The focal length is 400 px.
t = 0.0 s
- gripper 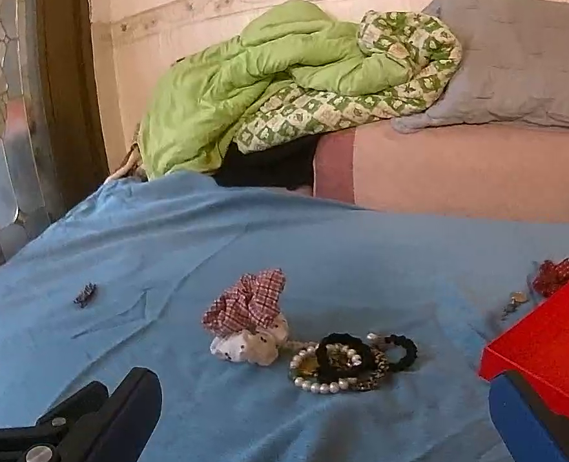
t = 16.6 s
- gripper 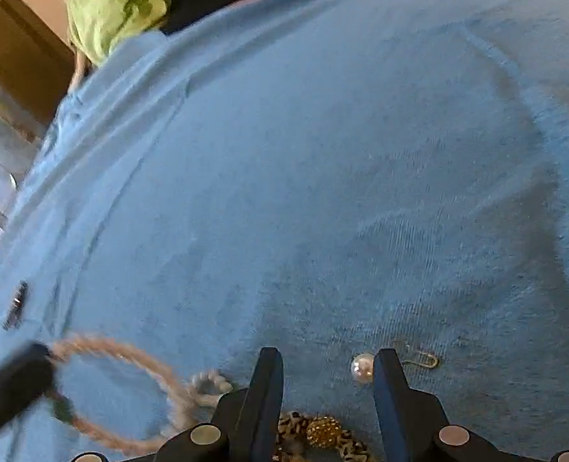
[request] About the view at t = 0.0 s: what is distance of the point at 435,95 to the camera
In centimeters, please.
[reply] 75.5 cm from the camera.
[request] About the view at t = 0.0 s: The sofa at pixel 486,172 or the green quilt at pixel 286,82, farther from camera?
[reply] The green quilt, it's more distant.
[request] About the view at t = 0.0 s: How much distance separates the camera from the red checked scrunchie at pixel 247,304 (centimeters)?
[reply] Depth: 39.8 cm.
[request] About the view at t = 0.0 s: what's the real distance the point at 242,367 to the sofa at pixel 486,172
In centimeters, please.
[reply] About 62.1 cm.
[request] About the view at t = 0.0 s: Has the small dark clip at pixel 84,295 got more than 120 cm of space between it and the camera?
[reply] No.
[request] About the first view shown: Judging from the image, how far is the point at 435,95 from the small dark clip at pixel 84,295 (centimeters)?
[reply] Approximately 75.1 cm.
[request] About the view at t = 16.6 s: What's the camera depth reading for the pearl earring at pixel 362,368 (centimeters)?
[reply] Its depth is about 14.2 cm.
